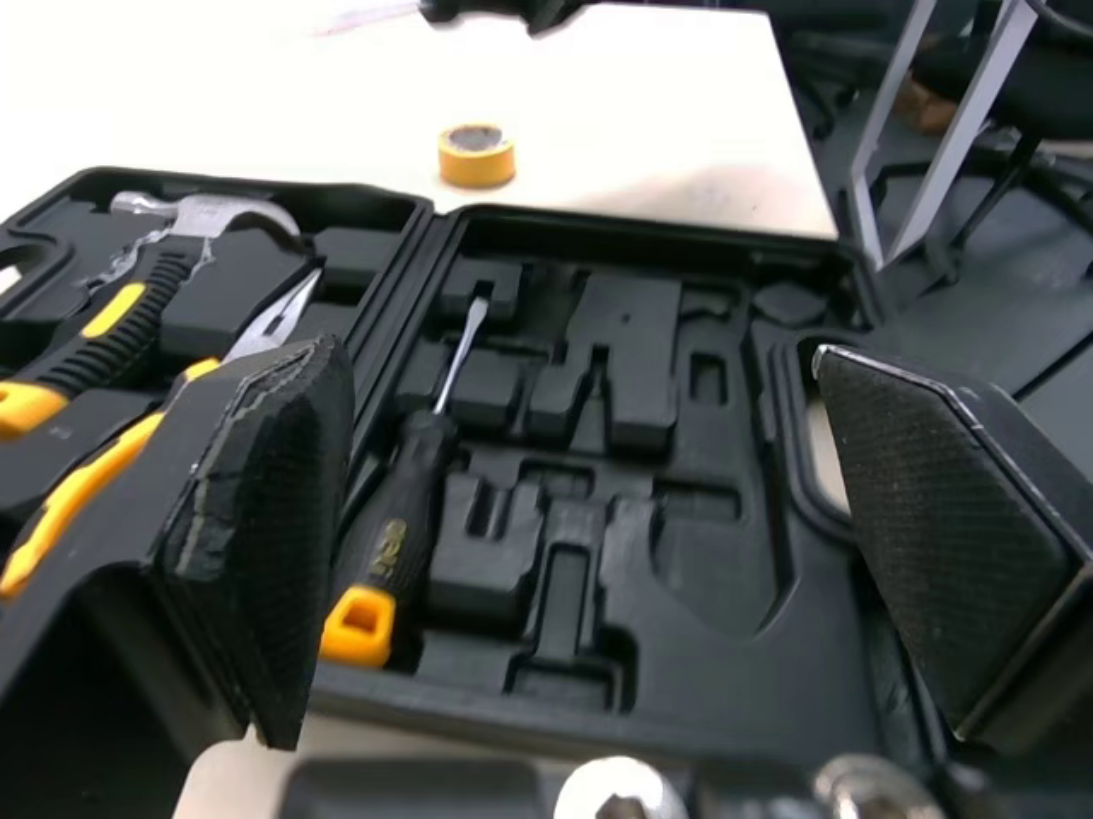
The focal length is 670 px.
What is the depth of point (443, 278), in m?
0.290
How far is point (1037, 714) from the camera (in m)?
0.062
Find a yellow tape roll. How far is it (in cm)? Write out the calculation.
Location: (477, 154)
Edge pixels: (439, 156), (514, 156)
Size in pixels = 514 - 439 = 75 px
Physical size ≈ 4.4 cm
Distance from the camera = focal length × physical size / size in pixels = 670 × 4.4 / 75 = 39.3 cm
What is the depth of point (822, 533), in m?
0.203
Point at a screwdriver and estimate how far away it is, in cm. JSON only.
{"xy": [400, 529], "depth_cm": 19.1}
